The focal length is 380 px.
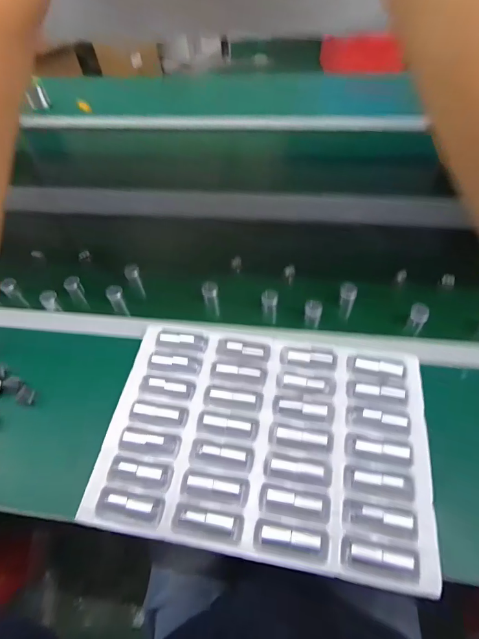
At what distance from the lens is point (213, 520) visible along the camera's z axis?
47.4 cm

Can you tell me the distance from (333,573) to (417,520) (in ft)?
0.41

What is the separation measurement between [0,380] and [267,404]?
0.44m

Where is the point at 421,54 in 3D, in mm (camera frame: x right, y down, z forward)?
(80, -116, 165)

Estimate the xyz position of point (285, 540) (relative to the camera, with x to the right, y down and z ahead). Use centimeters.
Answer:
(5.6, 26.8, 45.9)

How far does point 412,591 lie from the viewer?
433 millimetres

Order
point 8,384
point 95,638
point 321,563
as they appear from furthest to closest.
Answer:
point 95,638 → point 8,384 → point 321,563

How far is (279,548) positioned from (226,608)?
153 millimetres

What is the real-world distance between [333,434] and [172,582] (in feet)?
1.14

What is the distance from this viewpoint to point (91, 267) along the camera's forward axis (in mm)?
825

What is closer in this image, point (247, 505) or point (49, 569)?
point (247, 505)

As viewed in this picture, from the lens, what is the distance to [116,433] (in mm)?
562

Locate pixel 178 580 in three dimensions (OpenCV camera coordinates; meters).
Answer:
(-0.095, 0.408, 0.588)

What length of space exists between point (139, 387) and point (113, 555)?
2.330ft

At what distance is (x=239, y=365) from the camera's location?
607 mm

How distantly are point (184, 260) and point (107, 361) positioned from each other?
0.822 feet

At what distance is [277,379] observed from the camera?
0.60 m

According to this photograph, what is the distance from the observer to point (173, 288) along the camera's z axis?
31.01 inches

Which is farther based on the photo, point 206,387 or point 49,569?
point 49,569

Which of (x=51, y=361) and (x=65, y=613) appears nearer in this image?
(x=51, y=361)

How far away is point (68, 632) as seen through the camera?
0.96m

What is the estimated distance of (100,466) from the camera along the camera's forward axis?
1.743 feet

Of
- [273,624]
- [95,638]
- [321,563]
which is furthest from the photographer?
[95,638]
